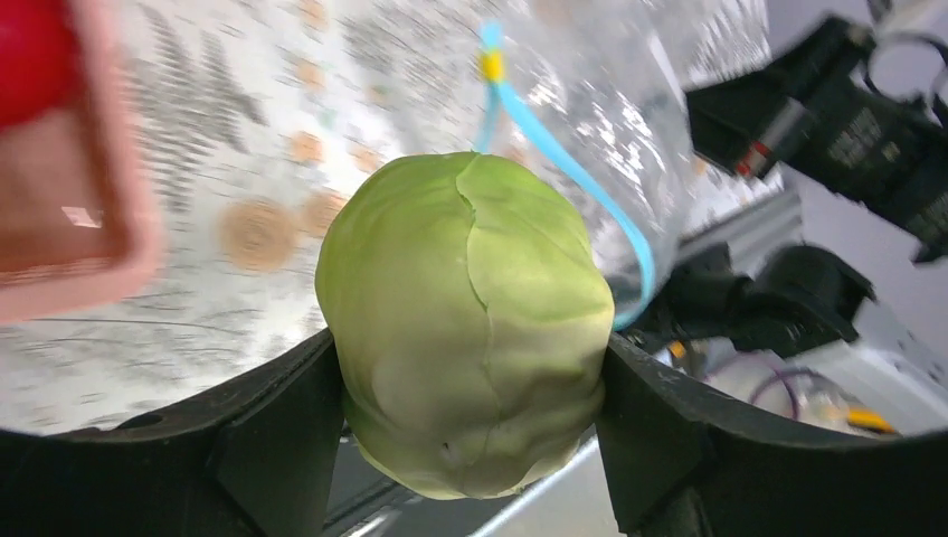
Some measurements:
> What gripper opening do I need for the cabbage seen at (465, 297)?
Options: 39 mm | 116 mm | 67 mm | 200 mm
67 mm
